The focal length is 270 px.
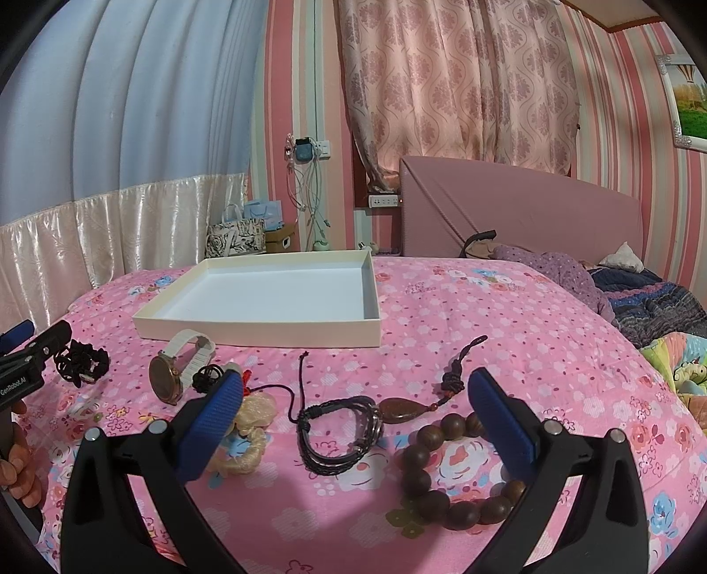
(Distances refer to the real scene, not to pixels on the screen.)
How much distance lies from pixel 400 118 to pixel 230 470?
1.39 meters

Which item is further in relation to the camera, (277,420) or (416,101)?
(416,101)

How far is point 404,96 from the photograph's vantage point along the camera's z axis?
1.05 meters

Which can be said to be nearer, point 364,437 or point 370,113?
point 364,437

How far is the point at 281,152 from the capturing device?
4.038 feet

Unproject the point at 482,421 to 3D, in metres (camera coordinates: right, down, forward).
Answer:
(0.049, 0.050, 0.087)

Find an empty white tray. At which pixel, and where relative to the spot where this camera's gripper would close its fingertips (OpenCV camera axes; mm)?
(265, 287), offset (-146, -41, 304)

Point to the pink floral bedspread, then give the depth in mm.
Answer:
(508, 318), 305 mm

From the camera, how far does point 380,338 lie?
0.28 meters

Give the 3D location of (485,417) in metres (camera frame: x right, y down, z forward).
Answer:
(0.049, 0.048, 0.085)

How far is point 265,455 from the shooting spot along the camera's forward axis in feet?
0.53

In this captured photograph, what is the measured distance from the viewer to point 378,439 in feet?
0.56

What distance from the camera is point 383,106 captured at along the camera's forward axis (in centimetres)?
109.7

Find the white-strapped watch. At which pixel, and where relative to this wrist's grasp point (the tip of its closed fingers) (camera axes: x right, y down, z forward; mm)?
(170, 375), offset (-166, 41, 67)

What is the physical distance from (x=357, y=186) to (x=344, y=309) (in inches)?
42.69

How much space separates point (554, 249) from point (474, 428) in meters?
1.52

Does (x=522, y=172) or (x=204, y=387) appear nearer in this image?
(x=204, y=387)

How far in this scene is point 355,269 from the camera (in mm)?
495

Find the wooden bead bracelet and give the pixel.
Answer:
[446,473]

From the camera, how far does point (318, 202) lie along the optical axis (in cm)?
133.2

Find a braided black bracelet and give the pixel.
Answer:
(340, 435)

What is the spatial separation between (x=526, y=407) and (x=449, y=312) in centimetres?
26.6
